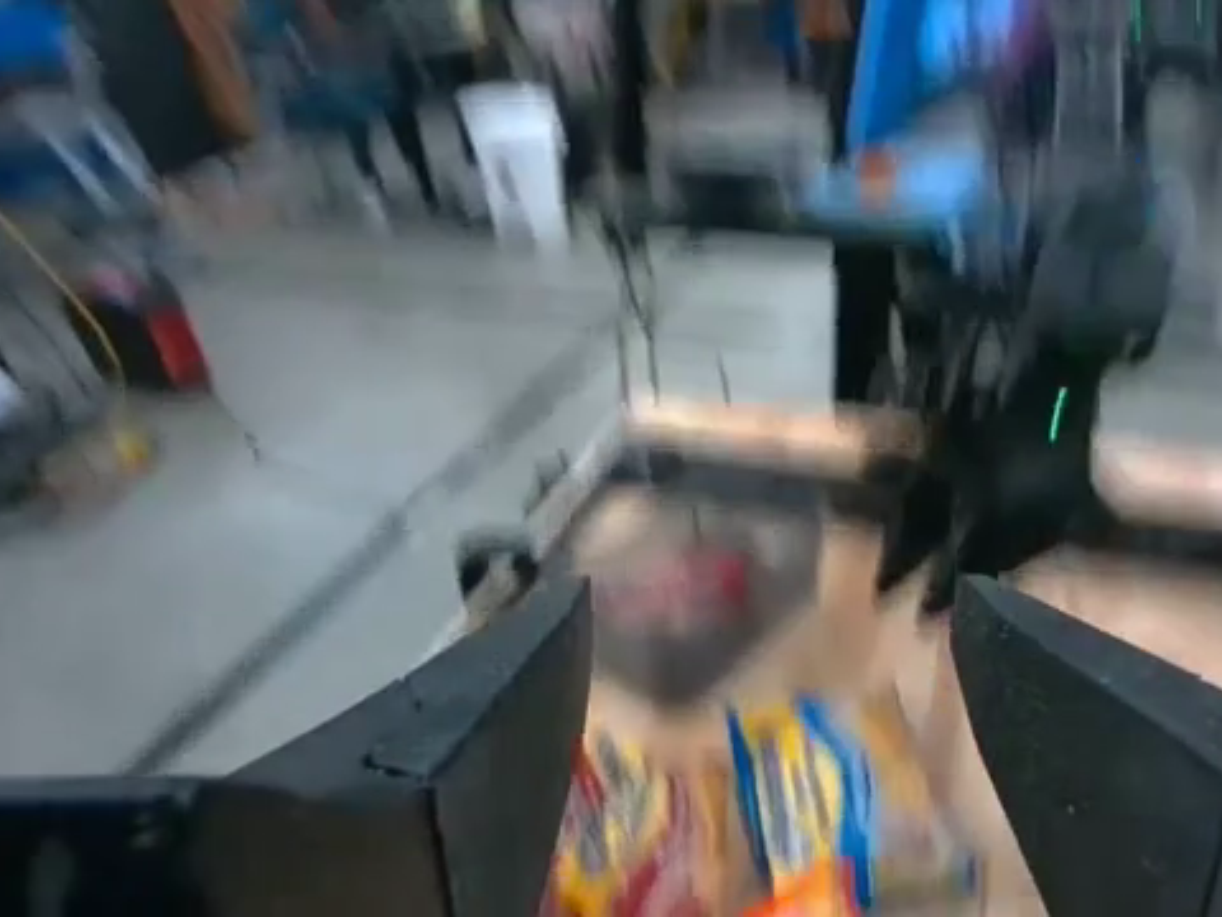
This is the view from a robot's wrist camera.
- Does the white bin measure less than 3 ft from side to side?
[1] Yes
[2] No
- 1
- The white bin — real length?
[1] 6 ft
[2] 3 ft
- 2
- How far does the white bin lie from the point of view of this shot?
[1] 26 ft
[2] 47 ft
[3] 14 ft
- 3
